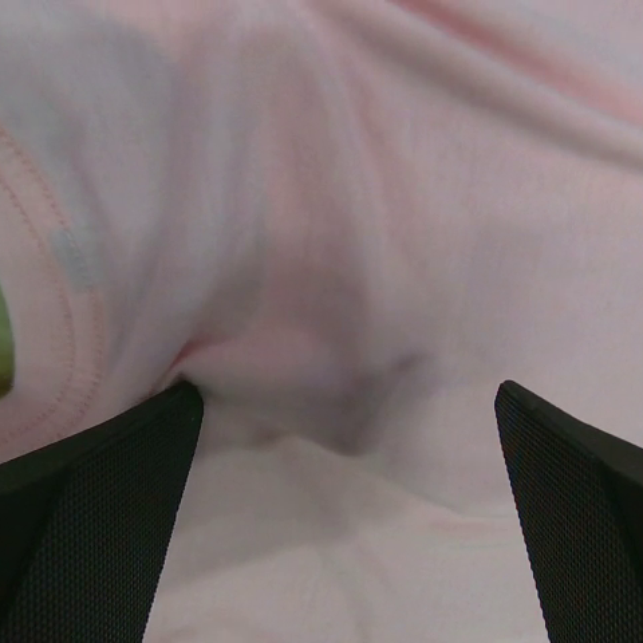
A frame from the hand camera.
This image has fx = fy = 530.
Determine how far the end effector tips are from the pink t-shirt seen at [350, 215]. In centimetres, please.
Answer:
About 5.1 cm from the pink t-shirt.
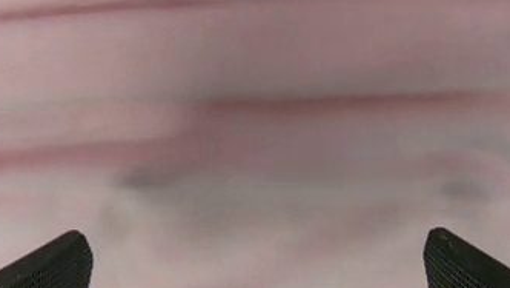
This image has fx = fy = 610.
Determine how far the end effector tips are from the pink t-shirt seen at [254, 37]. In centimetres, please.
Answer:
About 5.1 cm from the pink t-shirt.
